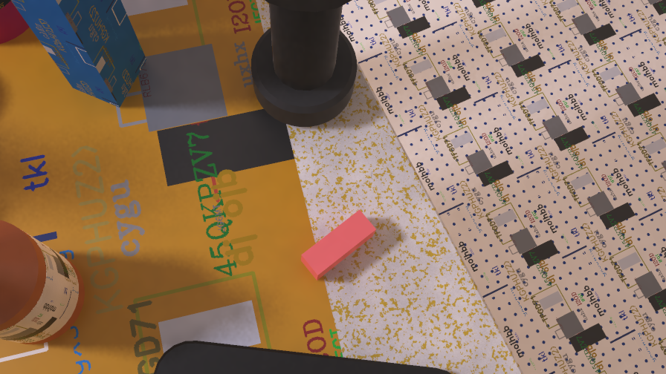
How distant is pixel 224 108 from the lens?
1.869 feet

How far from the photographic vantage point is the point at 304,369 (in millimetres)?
507

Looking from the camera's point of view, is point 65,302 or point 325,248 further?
point 325,248

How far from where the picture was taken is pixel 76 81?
547mm

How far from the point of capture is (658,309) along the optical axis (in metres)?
1.50

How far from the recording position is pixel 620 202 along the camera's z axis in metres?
1.56

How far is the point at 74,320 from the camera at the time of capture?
1.692 feet

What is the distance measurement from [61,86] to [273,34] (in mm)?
194

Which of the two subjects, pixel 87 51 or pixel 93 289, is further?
pixel 93 289

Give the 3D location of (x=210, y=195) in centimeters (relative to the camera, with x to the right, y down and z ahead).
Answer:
(-9.2, 0.6, 54.9)

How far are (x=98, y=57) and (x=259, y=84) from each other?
115mm

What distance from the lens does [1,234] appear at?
42.4cm

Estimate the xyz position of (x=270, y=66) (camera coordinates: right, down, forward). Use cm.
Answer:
(-4.6, -9.0, 54.4)

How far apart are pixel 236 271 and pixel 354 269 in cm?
8.7

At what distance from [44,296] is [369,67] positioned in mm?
1250

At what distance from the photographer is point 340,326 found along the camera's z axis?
52.7 cm

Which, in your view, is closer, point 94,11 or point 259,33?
point 94,11
